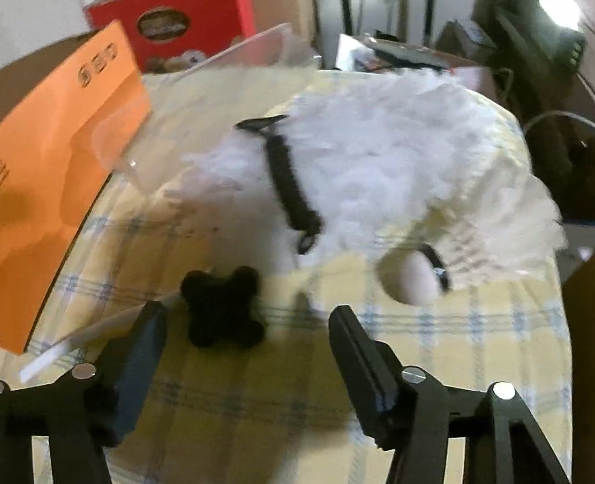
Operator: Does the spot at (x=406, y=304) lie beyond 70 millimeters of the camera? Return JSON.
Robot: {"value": true}
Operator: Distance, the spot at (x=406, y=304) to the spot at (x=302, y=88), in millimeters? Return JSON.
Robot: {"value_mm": 206}
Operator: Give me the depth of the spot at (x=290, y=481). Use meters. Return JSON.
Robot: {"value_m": 0.112}
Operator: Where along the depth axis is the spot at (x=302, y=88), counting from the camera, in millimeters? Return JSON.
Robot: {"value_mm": 270}
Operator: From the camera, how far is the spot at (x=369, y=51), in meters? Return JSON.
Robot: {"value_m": 0.552}
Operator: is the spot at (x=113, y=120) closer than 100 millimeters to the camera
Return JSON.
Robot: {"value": false}
